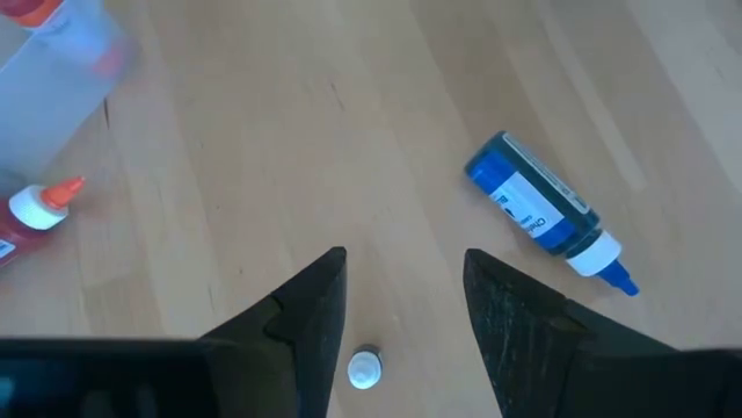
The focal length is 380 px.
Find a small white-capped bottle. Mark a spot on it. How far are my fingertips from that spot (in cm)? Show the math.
Where the fingertips would meet: pixel (406, 274), depth ≈ 10.9 cm
Small white-capped bottle: pixel (364, 368), depth ≈ 20.2 cm
Forward = object depth - fingertip depth = 20.2 - 10.9 = 9.3 cm
Right of the fingertips ≈ -1.3 cm
Down from the fingertips ≈ 6.7 cm
Total distance = √(forward² + right² + down²) = √(9.3² + (-1.3)² + 6.7²) = 11.5 cm
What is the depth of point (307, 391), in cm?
7.1
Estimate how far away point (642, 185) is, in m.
0.241
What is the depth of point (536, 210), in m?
0.213
